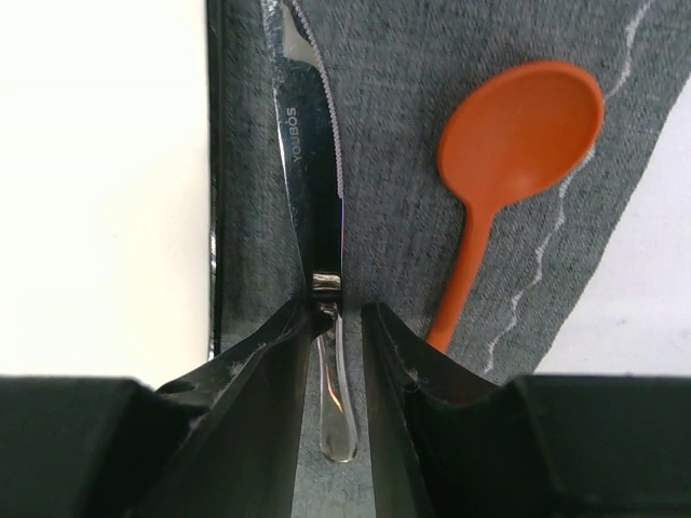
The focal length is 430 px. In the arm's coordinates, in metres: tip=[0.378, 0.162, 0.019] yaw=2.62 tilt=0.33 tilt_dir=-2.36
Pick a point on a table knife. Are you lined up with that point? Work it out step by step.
Table knife: pixel (314, 205)
Spot straight below the gripper: (335, 308)
Error right in the picture ~ -0.006 m
Error up in the picture ~ 0.040 m
Picture right, in the arm's axes = (cos(yaw), sin(yaw)) = (cos(2.62), sin(2.62)) = (-0.867, 0.498)
Picture up, in the arm's axes = (-sin(yaw), cos(yaw)) = (-0.498, -0.867)
Move = error right * picture right + error up * picture up = -0.006 * (-0.867, 0.498) + 0.040 * (-0.498, -0.867) = (-0.015, -0.038) m
Goal = tip + move = (0.378, 0.162) + (-0.015, -0.038) = (0.363, 0.124) m
Length of the move = sqrt((-0.015)**2 + (-0.038)**2) = 0.041 m
Lined up (within 0.02 m)? 0.041 >= 0.02, so no
